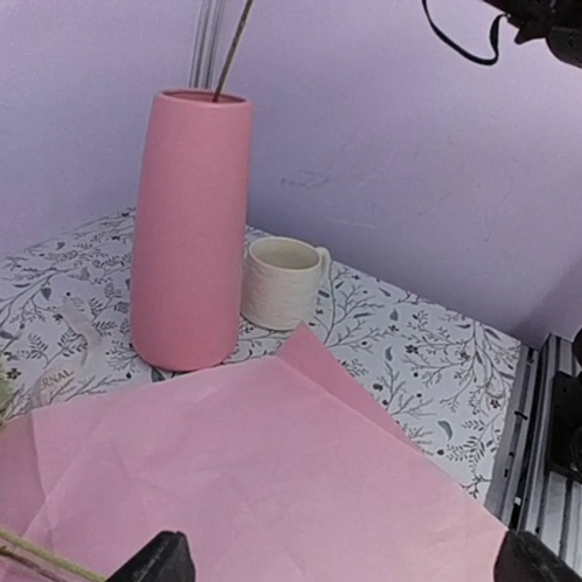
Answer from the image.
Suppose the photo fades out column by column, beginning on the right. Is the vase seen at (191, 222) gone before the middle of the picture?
no
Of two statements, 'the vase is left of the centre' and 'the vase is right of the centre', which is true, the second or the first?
the first
